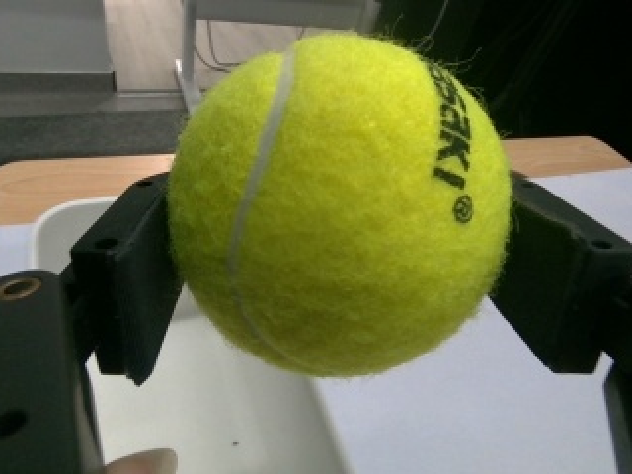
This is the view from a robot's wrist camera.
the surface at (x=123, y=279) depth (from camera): 7.4cm
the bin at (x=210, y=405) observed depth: 23.6cm
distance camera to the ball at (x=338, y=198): 6.7cm
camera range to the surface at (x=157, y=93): 169.8cm
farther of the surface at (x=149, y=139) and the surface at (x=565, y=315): The surface at (x=149, y=139)
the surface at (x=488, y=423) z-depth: 26.6cm
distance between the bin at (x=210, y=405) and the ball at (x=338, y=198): 20.5cm
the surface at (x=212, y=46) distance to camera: 209.5cm
